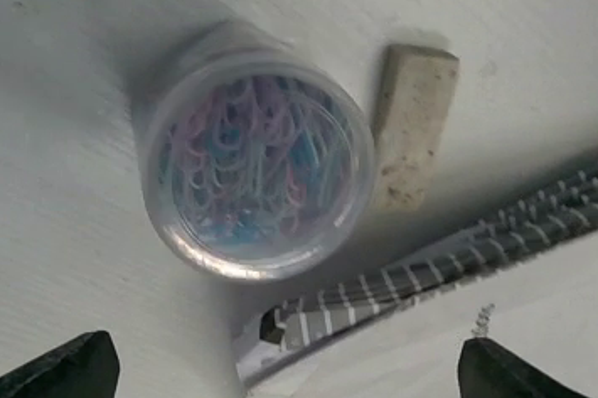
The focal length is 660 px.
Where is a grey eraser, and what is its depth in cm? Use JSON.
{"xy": [416, 122], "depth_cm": 21.0}
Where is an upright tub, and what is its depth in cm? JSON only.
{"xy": [258, 152], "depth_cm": 16.9}
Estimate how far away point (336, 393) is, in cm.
26.4
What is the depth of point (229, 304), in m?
0.25
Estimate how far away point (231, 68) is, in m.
0.16
